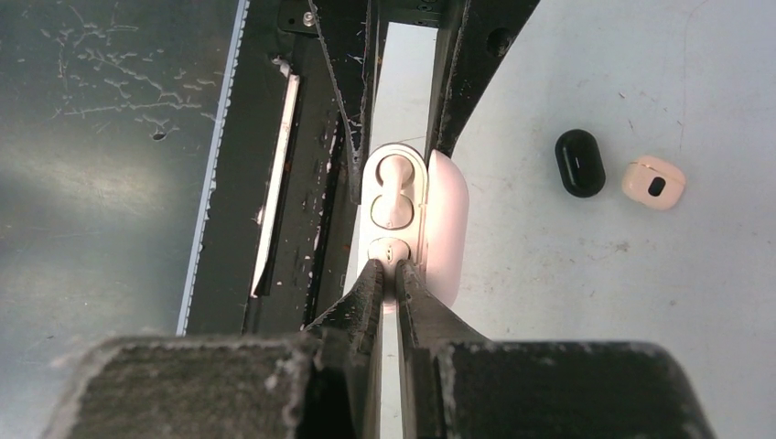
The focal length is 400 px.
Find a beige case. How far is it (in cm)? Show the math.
Position in the image: (651, 171)
Endpoints: (626, 169), (680, 194)
Span in the image = √((680 - 626)² + (194 - 169)²) = 60 px
Actual span ≈ 5.2 cm
Distance = focal length × actual span / span in the image = 400 × 5.2 / 60 = 34.7 cm
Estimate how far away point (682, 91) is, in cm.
39.3
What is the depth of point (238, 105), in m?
0.412
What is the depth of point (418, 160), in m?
0.146
